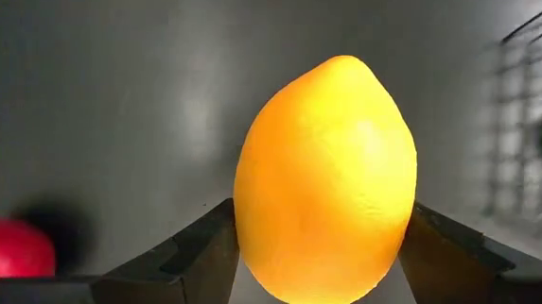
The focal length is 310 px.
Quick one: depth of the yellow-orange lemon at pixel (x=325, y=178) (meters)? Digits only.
0.075
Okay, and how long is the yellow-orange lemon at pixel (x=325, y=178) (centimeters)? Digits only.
7.2
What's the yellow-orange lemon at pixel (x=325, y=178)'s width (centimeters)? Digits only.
5.1
